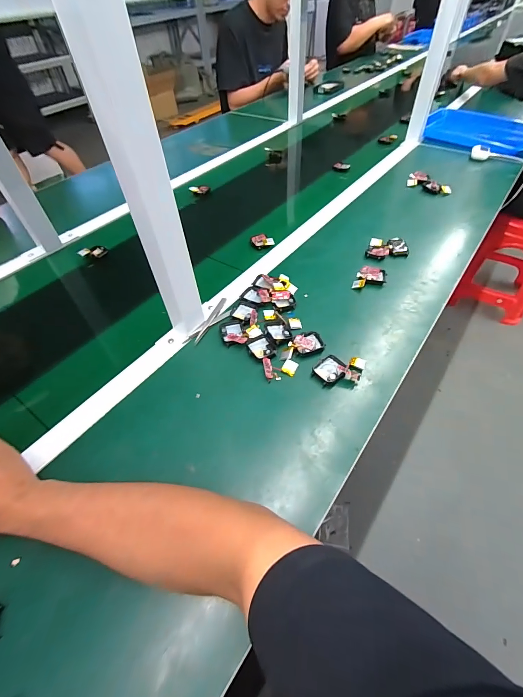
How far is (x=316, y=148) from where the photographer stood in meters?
2.278

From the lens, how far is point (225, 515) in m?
0.281

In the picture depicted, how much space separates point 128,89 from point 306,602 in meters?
0.425

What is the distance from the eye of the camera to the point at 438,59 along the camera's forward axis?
0.803 metres

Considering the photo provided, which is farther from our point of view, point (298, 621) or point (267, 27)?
point (267, 27)

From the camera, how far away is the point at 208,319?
0.521 meters

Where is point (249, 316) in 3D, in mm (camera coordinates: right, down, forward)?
(-19, -52, 522)

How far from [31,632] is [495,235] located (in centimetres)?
165.6

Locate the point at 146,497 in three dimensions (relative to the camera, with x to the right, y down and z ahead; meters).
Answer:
(-0.109, 0.141, 0.302)

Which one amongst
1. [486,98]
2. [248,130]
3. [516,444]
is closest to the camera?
[516,444]

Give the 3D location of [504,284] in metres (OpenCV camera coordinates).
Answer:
(1.172, -0.310, 1.540)

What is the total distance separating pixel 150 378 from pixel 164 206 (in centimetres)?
23.2

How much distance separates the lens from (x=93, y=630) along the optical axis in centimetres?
29.5

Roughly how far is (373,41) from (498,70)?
1.092 meters

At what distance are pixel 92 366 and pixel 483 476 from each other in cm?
121.6

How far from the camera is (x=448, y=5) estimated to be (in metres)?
0.741

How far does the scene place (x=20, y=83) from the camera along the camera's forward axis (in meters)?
1.514

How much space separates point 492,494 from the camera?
1030mm

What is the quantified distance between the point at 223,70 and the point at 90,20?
1521mm

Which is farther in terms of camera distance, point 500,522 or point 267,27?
point 267,27

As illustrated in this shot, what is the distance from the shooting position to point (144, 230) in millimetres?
376

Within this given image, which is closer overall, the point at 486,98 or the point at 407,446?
the point at 407,446

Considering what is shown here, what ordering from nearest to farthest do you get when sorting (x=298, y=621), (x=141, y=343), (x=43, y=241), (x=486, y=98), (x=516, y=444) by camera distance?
(x=298, y=621) → (x=141, y=343) → (x=43, y=241) → (x=516, y=444) → (x=486, y=98)
